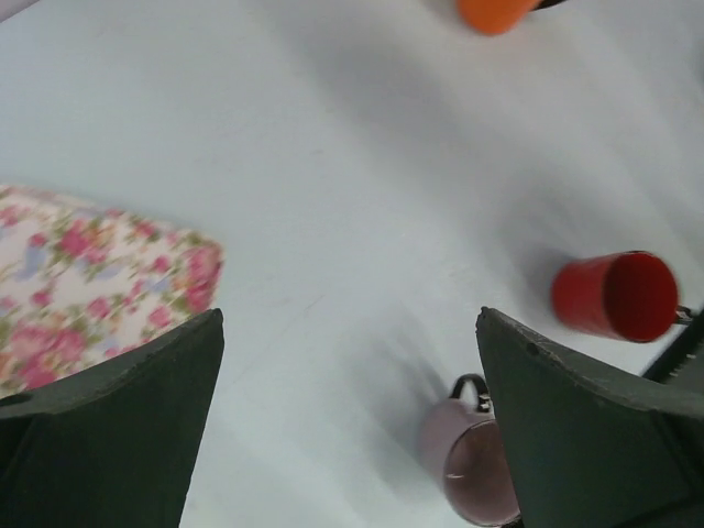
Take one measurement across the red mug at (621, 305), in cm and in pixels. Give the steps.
True size: about 8.7 cm
Opposite edges: (613, 254), (627, 339)
Size in the image = sqrt((627 - 613)^2 + (339 - 254)^2) = 86 px
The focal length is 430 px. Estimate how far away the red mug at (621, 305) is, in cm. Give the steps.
Depth = focal length * true size / size in the image = 430 * 8.7 / 86 = 43.5 cm
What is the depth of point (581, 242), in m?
0.494
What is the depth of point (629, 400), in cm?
7.0
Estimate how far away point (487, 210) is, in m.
0.474
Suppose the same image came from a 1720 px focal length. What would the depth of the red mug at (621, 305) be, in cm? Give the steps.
Depth = focal length * true size / size in the image = 1720 * 8.7 / 86 = 174.0 cm
